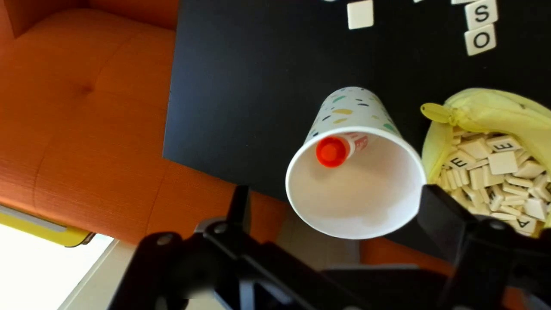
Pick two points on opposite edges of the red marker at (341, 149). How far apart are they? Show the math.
True span ≈ 1.7 cm
Edge pixels: (339, 134), (344, 161)
Apparent span = √((344 − 339)² + (161 − 134)²) = 27 px
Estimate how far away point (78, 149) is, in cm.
49.8
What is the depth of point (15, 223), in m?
0.518
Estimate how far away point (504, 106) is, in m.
0.219
